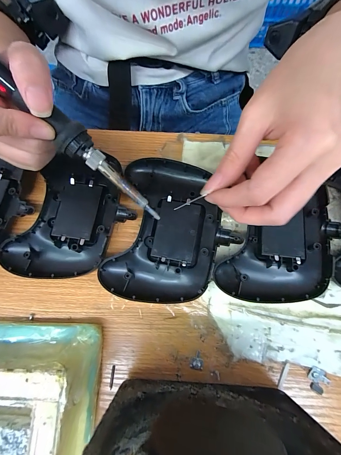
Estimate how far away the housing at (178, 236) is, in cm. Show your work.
Edge pixels: (208, 173), (107, 290)
Actual size ≈ 13.6 cm
Size in the image = sqrt((208 - 107)^2 + (290 - 173)^2) = 155 px
Focal length ≈ 230 px
Distance = focal length * actual size / size in the image = 230 * 13.6 / 155 = 20.2 cm
